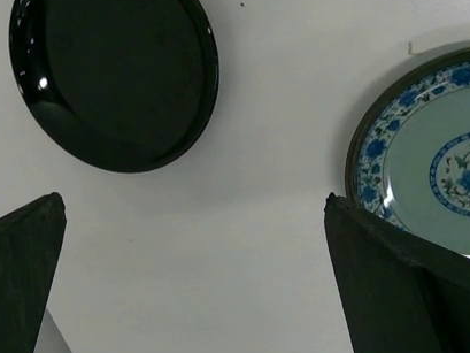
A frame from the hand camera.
Horizontal move in the image needed to bring the blue-grey patterned plate at pixel [463, 154] to the black plate at pixel [115, 64]: left.
Sliding the blue-grey patterned plate at pixel [463, 154] over to the black plate at pixel [115, 64] would move it in the image in this vertical direction: up.
